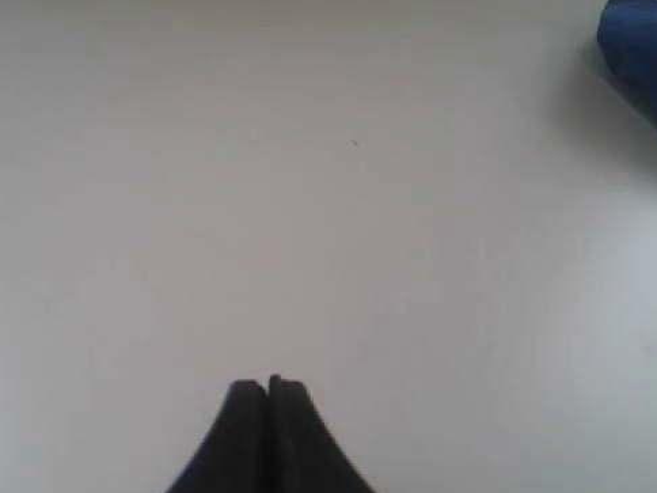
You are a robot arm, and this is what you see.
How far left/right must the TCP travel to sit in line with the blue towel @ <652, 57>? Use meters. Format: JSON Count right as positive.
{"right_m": 0.24}
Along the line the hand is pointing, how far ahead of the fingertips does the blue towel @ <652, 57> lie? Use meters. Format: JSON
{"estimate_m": 0.33}
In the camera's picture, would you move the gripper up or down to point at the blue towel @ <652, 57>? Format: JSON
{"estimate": "up"}
